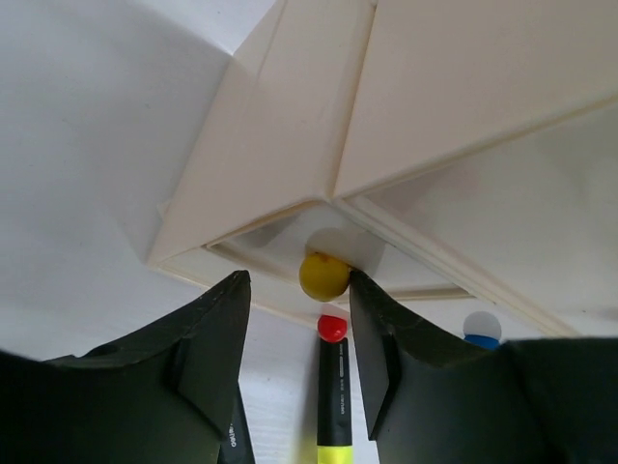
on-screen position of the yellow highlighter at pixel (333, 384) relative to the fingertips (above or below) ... below
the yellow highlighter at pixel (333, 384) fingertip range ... 5.6 inches
